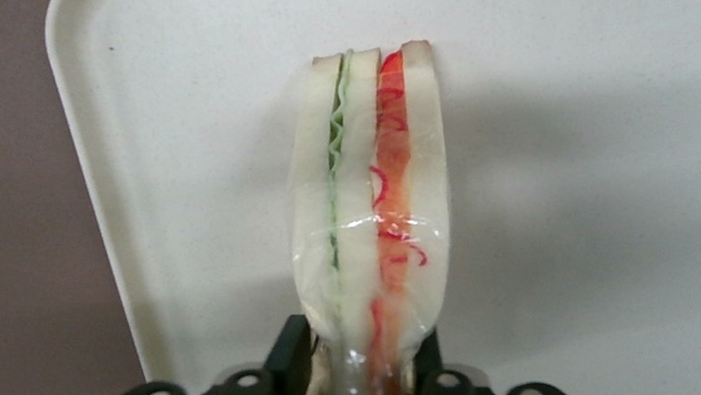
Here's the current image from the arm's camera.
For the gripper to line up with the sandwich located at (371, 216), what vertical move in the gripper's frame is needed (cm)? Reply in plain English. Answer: About 4.7 cm up.
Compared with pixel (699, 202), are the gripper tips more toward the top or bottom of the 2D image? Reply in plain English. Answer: The gripper tips are nearer the bottom of the 2D image than pixel (699, 202).
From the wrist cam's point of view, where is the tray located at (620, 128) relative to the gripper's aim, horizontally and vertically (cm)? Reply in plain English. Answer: The move is 10.5 cm to the right and 6.8 cm up.
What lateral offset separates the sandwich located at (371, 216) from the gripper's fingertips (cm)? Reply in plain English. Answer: About 0.4 cm to the right.
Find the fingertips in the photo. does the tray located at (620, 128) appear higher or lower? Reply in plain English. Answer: The tray located at (620, 128) is higher in the photo.
